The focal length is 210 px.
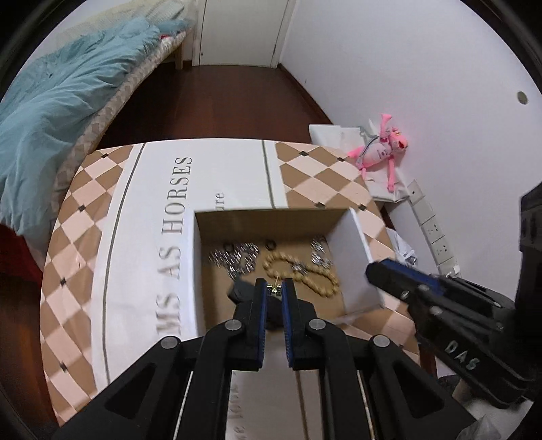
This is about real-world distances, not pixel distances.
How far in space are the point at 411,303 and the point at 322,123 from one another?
1455 mm

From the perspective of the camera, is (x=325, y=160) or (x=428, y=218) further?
(x=428, y=218)

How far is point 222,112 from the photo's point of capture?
115.4 cm

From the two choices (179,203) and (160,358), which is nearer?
(160,358)

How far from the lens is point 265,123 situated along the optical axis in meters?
1.176

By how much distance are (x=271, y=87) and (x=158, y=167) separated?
1.658m

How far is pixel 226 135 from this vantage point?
1.043 metres

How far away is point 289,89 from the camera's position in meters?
1.549

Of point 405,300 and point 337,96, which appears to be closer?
point 405,300

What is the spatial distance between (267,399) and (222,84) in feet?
6.174

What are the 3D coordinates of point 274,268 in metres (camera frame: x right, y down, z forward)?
(0.004, 0.047, 0.249)

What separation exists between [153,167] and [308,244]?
0.891ft

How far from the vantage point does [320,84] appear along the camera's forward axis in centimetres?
121.6

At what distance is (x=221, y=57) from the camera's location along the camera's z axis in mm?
1581

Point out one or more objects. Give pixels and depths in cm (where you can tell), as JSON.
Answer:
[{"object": "open cardboard box", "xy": [352, 234], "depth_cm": 22.7}, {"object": "small gold earring", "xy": [273, 288]}, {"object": "tablecloth", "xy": [234, 176], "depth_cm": 31.1}]

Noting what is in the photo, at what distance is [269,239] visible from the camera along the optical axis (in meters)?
0.262

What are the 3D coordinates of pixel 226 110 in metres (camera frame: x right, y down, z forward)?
(-0.295, -0.784, 1.176)

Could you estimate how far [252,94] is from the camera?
1353mm
